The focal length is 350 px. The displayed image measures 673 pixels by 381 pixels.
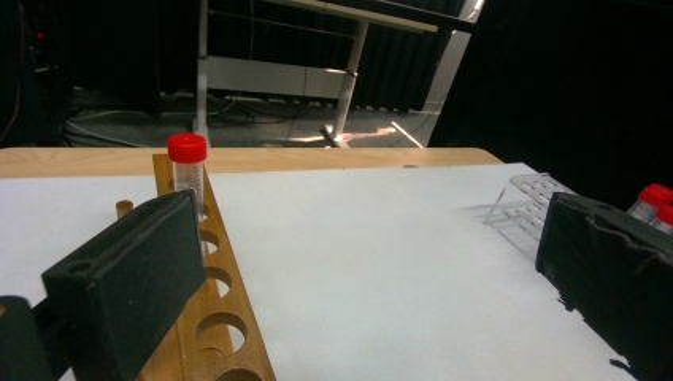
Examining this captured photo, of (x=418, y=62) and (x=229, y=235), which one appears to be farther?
(x=418, y=62)

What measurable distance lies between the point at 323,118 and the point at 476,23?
1104 mm

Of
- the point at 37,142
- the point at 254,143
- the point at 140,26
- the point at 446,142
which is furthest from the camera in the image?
the point at 254,143

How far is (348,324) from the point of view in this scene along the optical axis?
0.904 ft

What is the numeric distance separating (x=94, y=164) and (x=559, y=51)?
1.359 m

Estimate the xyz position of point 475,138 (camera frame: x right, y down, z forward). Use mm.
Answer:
(633, -239, 1569)

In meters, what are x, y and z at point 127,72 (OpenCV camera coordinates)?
(-0.905, -0.516, 1.483)

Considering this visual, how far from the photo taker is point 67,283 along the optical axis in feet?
0.179

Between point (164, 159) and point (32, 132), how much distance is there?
132.9 cm

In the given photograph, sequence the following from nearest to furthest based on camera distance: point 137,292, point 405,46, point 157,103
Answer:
point 137,292 → point 157,103 → point 405,46

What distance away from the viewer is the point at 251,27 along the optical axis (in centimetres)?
174.2

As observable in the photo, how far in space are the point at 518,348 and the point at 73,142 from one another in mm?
1731

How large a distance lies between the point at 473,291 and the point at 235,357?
26.5 centimetres

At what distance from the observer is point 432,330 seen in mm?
289

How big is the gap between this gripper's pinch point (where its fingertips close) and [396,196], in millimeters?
352

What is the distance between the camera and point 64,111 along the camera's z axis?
1.499 metres

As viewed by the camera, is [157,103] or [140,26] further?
[157,103]

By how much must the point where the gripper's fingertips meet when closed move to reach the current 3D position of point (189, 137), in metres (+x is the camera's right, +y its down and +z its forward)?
(-0.094, -0.038, 0.084)

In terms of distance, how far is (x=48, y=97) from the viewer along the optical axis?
4.267 feet

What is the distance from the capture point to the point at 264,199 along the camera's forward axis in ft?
1.268

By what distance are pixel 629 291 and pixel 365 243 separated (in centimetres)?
30.0

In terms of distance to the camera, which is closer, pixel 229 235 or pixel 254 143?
pixel 229 235

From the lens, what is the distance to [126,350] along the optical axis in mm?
62

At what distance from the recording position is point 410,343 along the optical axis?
27.4 cm

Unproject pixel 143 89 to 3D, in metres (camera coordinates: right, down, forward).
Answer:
(-0.832, -0.438, 1.477)

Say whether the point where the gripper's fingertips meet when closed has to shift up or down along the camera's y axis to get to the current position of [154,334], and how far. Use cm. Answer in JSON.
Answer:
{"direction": "down", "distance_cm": 2.2}

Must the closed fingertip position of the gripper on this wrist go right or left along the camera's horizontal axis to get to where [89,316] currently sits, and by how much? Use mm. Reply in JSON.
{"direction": "left", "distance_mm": 50}
